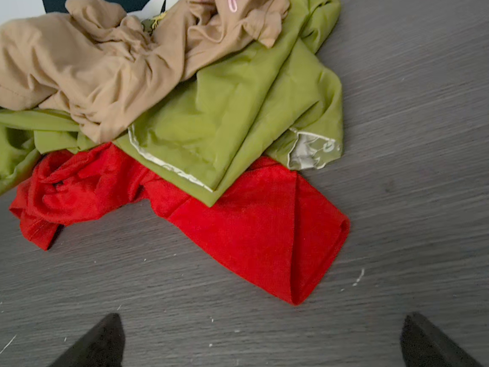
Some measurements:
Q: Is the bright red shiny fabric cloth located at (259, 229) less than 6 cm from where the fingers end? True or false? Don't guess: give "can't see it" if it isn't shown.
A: False
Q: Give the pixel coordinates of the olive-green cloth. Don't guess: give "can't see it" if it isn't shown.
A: (241, 103)
